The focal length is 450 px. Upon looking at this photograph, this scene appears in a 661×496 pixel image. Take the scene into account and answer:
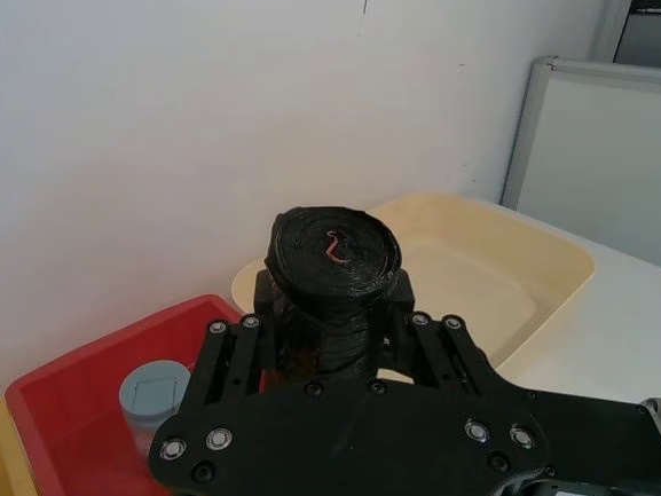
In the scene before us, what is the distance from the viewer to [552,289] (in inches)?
23.10

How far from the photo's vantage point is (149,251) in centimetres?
44.0

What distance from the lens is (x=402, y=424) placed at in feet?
0.33

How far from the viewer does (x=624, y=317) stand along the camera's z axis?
22.83 inches

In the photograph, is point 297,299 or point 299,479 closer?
point 299,479

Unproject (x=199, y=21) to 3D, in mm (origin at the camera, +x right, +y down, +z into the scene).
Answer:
(-113, -196, 382)

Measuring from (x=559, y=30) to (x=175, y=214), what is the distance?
854 millimetres

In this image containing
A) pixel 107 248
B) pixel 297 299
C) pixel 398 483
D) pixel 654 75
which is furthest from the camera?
pixel 654 75

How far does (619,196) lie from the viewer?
2.869 ft

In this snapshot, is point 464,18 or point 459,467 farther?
point 464,18

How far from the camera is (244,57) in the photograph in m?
0.43

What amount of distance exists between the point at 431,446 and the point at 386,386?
2.0 cm

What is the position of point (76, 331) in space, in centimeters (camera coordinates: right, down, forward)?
(-23.6, 7.8, 41.5)

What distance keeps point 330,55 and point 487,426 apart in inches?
18.76

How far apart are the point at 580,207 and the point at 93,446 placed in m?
0.93

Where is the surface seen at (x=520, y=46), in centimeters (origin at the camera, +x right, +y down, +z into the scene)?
(34.1, -36.2, 79.9)

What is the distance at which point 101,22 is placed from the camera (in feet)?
1.09

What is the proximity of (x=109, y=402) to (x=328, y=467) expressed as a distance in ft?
1.26

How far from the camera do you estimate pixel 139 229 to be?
423 mm

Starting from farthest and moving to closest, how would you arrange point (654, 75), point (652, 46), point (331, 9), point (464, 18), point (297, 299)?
point (652, 46) > point (654, 75) > point (464, 18) > point (331, 9) > point (297, 299)

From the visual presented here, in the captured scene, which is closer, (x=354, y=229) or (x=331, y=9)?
(x=354, y=229)

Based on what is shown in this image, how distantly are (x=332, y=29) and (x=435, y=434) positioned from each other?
47.9 centimetres

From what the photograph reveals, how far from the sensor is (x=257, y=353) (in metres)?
0.14
